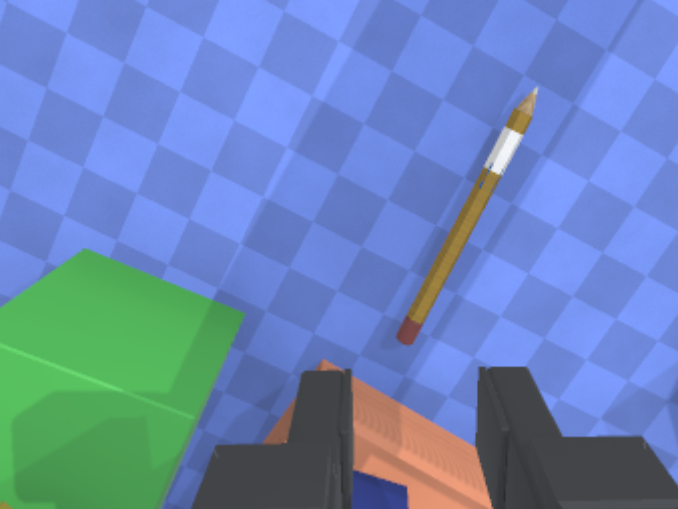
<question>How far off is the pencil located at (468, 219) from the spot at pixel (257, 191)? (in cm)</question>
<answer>9.6 centimetres.</answer>
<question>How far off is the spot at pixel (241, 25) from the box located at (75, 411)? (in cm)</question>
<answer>16.3 centimetres.</answer>
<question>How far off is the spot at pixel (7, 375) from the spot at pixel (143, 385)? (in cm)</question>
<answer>4.4 centimetres.</answer>
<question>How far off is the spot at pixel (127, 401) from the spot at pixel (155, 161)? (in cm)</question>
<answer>11.2 centimetres.</answer>
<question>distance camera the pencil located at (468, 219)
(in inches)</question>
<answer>10.7 inches.</answer>
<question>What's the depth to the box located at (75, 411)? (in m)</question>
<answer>0.221 metres.</answer>
